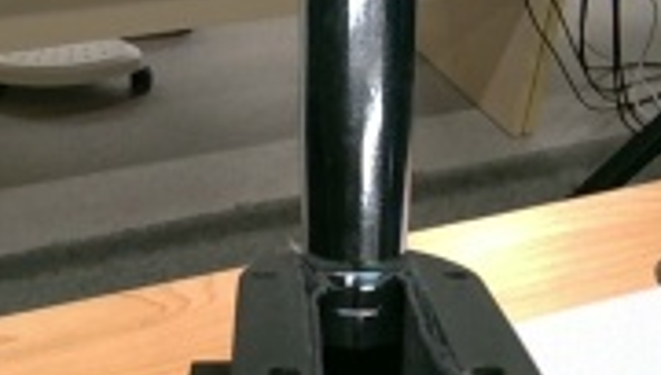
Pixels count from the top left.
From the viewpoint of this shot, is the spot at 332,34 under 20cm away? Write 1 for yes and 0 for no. 1
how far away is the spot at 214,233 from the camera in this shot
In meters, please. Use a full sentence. The spot at 214,233 lies at roughly 1.428m from the camera.
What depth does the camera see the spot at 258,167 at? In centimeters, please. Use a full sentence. The estimated depth of the spot at 258,167 from the camera is 160.6cm.
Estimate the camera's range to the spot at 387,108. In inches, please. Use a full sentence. The spot at 387,108 has a depth from the camera of 3.4in.
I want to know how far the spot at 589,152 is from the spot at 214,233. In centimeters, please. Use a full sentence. The vector from the spot at 589,152 to the spot at 214,233 has a length of 82.9cm.
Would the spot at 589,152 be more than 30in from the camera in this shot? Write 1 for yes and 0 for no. 1
